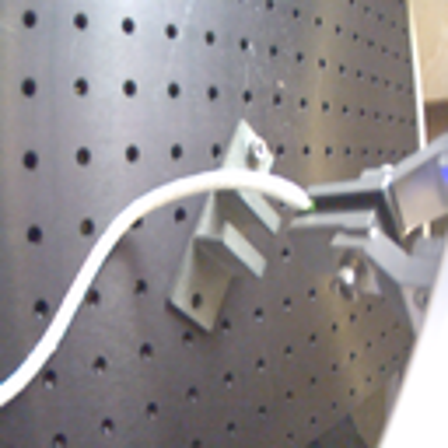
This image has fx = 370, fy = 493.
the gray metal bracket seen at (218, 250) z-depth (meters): 0.184
